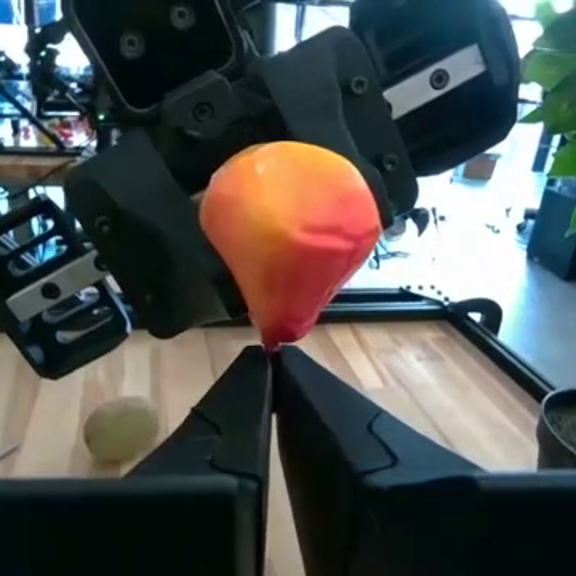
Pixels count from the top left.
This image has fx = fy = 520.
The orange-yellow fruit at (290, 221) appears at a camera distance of 3.1 inches.
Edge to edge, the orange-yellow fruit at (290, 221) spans 1.0 inches.
